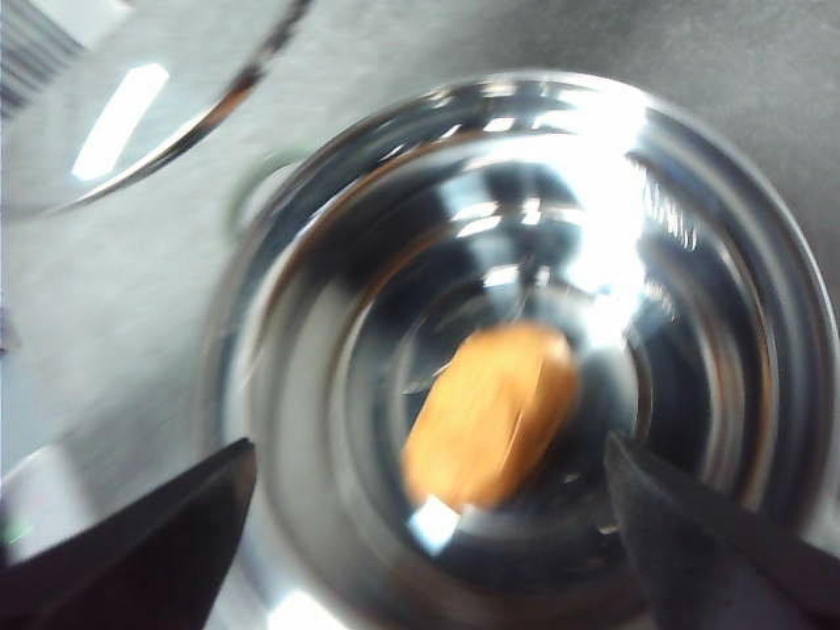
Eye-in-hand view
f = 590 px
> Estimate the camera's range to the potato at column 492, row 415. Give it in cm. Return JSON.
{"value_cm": 24.0}
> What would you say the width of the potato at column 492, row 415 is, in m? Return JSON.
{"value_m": 0.057}
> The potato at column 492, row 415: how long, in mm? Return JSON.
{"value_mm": 86}
